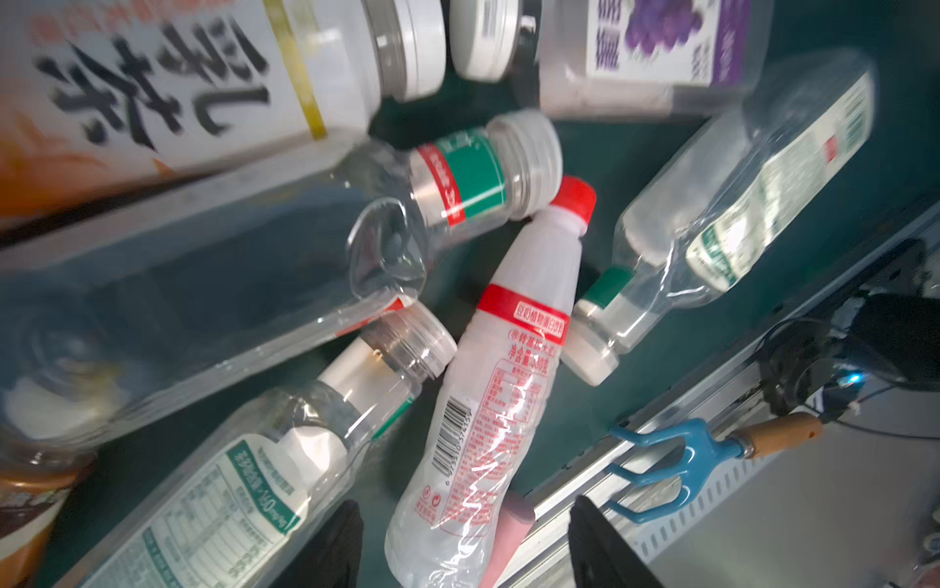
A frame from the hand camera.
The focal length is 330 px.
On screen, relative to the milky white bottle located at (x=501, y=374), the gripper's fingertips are lower.
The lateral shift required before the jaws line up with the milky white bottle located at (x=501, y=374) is 1.9 cm right.
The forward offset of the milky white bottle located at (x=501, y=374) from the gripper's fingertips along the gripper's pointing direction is 6.6 cm.
